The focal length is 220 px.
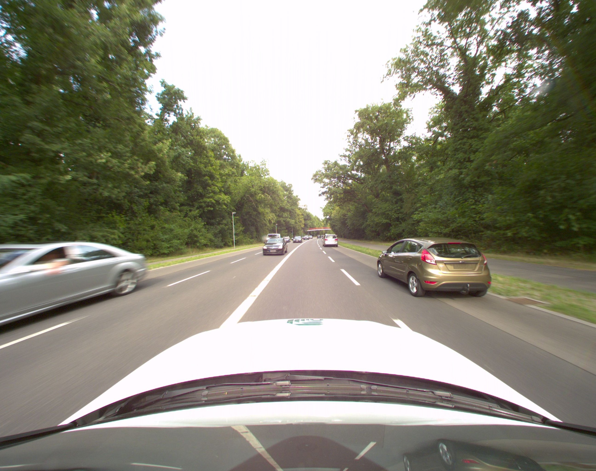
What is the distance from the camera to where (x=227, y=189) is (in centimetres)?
3682

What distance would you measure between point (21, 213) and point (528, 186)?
2484cm

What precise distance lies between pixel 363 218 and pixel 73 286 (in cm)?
4115

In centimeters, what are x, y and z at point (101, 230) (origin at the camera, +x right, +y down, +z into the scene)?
(-1238, -21, 1375)

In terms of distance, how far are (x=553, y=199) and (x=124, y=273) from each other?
54.8 feet

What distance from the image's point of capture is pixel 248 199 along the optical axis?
40.2m

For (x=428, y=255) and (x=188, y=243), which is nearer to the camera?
(x=428, y=255)

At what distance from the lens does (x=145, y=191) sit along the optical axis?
2181 centimetres

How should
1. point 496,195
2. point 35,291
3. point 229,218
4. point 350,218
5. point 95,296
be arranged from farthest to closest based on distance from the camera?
1. point 350,218
2. point 229,218
3. point 496,195
4. point 95,296
5. point 35,291

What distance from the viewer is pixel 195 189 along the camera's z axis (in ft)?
101

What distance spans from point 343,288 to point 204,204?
28195 millimetres

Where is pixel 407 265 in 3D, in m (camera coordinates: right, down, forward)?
(2.72, 0.80, 5.75)

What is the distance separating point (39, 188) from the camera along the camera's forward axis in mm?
11089

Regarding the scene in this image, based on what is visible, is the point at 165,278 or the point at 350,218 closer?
the point at 165,278

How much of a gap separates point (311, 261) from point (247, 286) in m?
6.69

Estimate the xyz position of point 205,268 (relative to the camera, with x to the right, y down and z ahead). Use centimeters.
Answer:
(-480, 171, 1113)

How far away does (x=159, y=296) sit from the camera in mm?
5855

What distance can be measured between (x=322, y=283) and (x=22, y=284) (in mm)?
6437

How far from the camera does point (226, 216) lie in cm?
3417

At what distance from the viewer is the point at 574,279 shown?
660 cm

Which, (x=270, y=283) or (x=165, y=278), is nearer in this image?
(x=270, y=283)

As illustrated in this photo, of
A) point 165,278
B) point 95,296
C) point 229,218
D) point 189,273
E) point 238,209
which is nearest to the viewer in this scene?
point 95,296

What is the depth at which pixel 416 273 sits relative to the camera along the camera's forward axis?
539cm
